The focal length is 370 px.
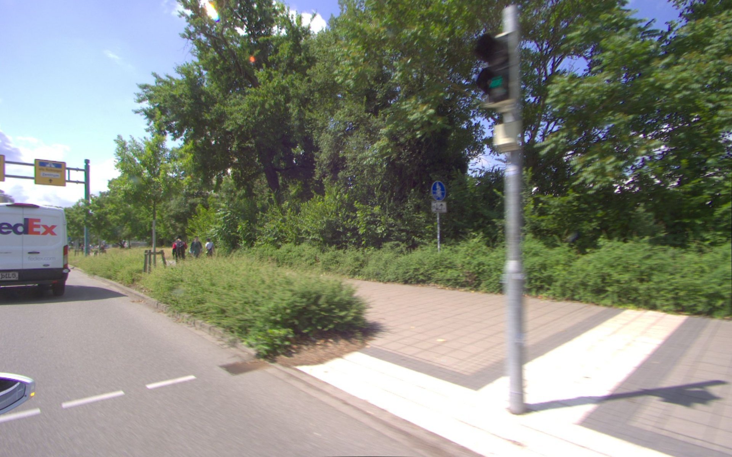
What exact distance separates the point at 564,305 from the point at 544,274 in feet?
3.34

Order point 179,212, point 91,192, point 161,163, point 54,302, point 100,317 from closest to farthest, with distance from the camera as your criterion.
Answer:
point 100,317
point 54,302
point 161,163
point 91,192
point 179,212

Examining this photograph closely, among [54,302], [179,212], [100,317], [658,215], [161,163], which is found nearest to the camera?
[100,317]

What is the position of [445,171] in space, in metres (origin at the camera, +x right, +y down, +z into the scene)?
(3.16, -2.46, 15.06)

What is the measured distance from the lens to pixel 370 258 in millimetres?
13896

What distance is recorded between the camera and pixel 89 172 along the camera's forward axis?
94.9 feet

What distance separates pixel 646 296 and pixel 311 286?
20.8 ft

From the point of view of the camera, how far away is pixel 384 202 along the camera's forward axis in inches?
689

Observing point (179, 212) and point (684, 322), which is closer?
point (684, 322)

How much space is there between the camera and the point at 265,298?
5.86 metres

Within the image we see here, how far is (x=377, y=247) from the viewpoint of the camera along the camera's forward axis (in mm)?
14577

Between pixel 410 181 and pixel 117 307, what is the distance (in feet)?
37.1

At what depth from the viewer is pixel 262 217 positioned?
20.9 metres

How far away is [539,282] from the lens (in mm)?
8775

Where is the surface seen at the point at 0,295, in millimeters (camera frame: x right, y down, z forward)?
(-10508, 1652, 10751)

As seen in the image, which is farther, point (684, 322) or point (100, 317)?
point (100, 317)

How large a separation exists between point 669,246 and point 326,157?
11614 millimetres

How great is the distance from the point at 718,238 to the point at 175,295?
37.2 feet

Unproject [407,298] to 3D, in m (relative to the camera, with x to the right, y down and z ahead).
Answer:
(0.98, 1.45, 8.95)

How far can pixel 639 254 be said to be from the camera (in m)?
7.51

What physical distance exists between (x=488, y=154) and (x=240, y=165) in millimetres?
16199

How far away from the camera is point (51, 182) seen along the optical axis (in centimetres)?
2730

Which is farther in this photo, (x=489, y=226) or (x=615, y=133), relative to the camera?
(x=489, y=226)
